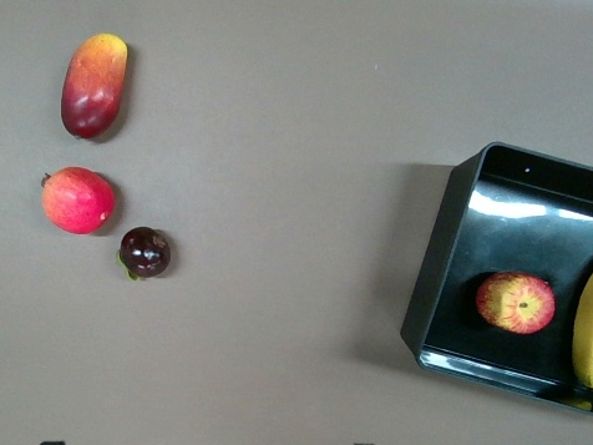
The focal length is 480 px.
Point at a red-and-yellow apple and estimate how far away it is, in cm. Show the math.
Position in the image: (516, 302)
Endpoints: (515, 272), (515, 332)
Size in the image = 332 - 272 = 60 px
Actual size ≈ 6.7 cm
Depth = focal length × actual size / size in the image = 480 × 6.7 / 60 = 53.6 cm
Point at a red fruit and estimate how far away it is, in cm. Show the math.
Position in the image: (79, 200)
Endpoints: (42, 200), (115, 200)
Size in the image = 115 - 42 = 73 px
Actual size ≈ 8.0 cm
Depth = focal length × actual size / size in the image = 480 × 8.0 / 73 = 52.6 cm
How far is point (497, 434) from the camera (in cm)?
61.9
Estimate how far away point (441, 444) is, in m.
0.624
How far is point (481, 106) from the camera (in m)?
0.569
